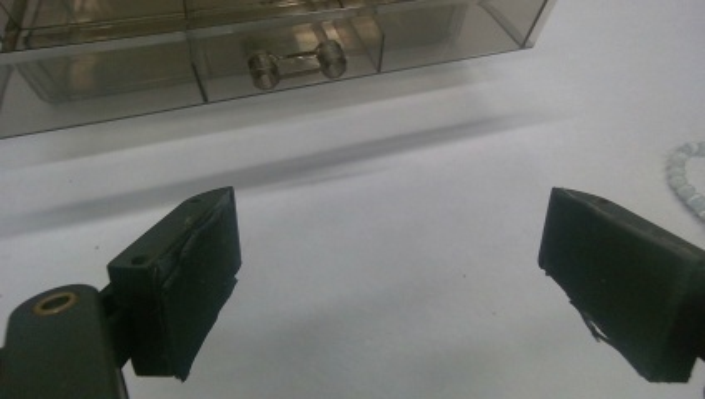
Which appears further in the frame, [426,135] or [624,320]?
[426,135]

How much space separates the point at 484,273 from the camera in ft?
0.445

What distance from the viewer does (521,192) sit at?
0.522 ft

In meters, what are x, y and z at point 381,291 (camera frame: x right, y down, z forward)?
(0.010, 0.033, 0.131)

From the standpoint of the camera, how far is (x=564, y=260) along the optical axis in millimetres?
86

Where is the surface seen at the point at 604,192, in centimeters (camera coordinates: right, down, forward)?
(11.3, -0.3, 16.0)

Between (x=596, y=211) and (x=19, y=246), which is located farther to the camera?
(x=19, y=246)

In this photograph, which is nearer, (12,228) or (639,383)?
(639,383)

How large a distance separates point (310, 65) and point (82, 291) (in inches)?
3.93

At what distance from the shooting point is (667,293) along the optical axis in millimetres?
63

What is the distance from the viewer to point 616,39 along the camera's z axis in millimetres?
241

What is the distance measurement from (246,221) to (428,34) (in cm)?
10.5

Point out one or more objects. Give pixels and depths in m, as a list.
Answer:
- box (251, 57): 0.129 m

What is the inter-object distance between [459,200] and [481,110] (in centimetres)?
6.4

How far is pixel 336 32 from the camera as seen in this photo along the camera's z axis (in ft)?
0.430

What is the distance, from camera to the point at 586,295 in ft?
0.264

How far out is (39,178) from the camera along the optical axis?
6.21 inches

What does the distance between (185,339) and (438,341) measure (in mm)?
83
